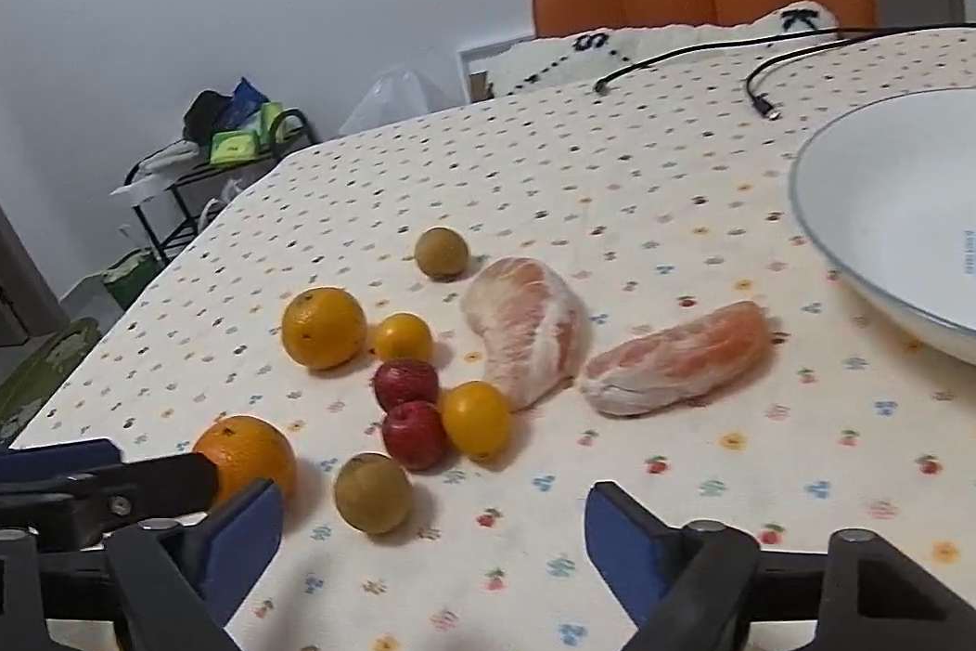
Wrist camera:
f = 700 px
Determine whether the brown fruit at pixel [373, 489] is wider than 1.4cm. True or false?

True

